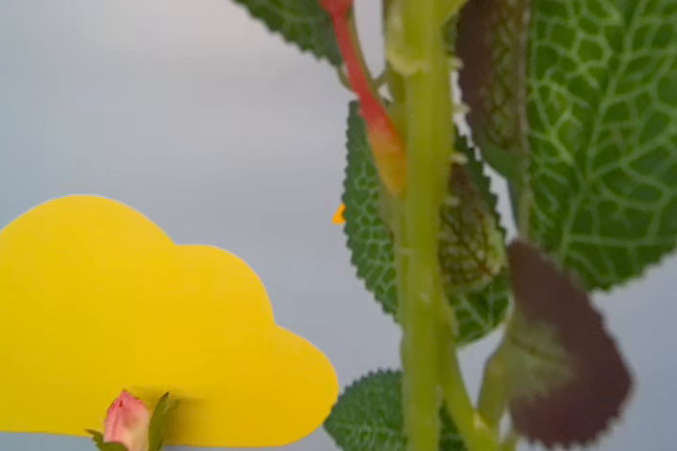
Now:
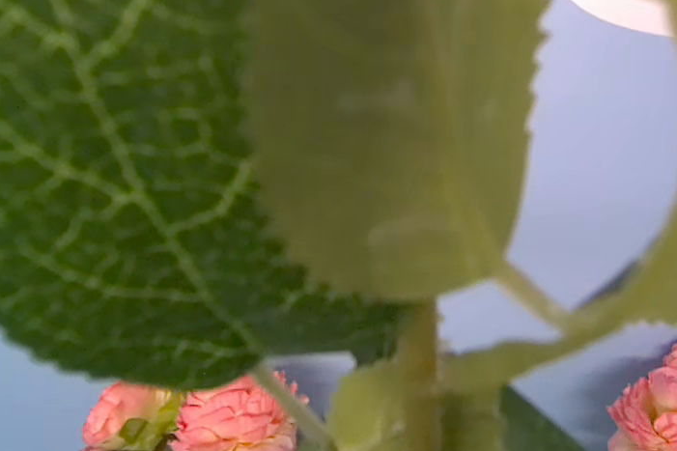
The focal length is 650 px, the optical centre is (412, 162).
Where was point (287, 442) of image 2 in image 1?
out of view
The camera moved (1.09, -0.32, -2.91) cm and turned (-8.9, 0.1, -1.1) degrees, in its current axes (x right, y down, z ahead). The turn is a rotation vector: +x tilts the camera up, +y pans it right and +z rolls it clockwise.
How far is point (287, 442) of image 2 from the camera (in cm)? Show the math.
Match in image 1: out of view, so can't triangulate
Estimated depth ~ 34.9 cm
